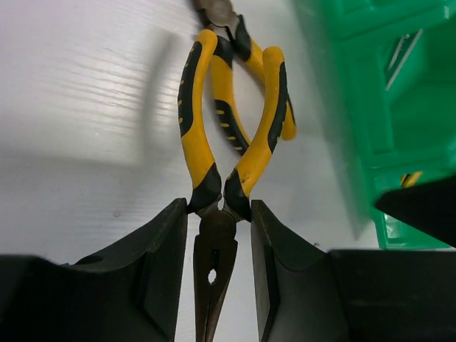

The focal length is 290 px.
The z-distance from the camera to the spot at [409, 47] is 28.6 centimetres.
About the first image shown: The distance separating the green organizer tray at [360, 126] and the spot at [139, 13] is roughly 18.5 centimetres.
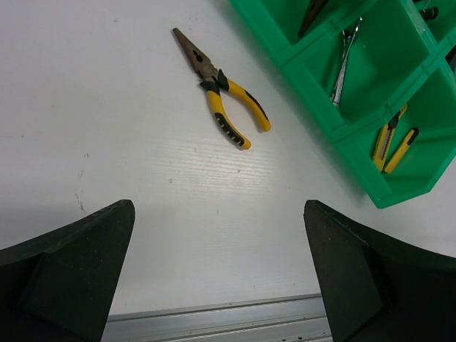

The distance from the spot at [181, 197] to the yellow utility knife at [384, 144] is 31.4 centimetres.
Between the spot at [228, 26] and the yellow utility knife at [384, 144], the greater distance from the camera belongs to the yellow utility knife at [384, 144].
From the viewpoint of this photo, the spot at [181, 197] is 33.3 centimetres away.
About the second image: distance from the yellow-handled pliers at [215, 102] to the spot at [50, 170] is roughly 19.0 centimetres
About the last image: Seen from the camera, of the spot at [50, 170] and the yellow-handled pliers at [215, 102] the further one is the yellow-handled pliers at [215, 102].
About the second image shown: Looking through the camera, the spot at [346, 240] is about 9.6 centimetres away.
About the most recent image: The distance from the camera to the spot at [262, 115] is 35.7 centimetres.
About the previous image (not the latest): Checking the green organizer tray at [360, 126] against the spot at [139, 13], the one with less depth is the spot at [139, 13].
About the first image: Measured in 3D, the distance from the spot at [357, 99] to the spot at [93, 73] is 18.8 centimetres.
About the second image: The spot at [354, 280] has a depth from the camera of 9.1 centimetres.
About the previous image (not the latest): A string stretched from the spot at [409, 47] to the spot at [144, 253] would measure 32.6 centimetres.
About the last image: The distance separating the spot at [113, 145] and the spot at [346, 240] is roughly 27.5 centimetres.
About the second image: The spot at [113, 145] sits 31.1 centimetres from the camera.
